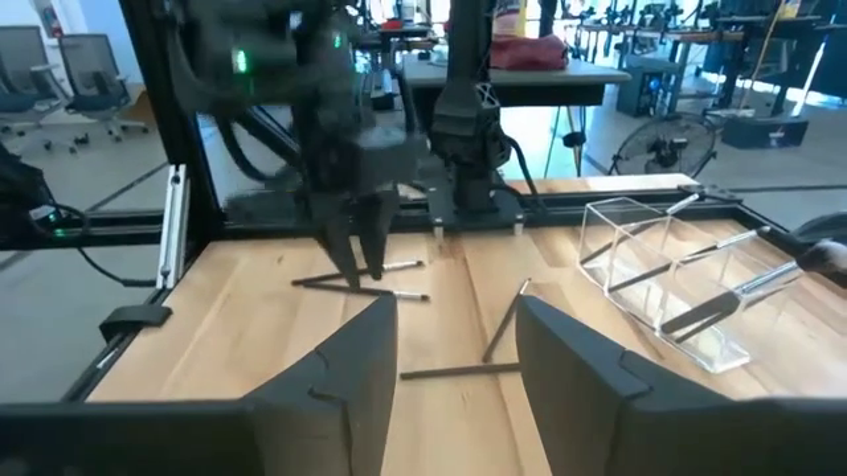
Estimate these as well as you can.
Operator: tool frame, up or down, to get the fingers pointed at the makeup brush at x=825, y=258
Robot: Move the gripper down.
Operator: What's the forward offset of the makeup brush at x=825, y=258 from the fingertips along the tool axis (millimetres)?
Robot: 177 millimetres ahead.
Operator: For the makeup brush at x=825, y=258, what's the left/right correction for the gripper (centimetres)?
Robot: From here, 27.1 centimetres right.
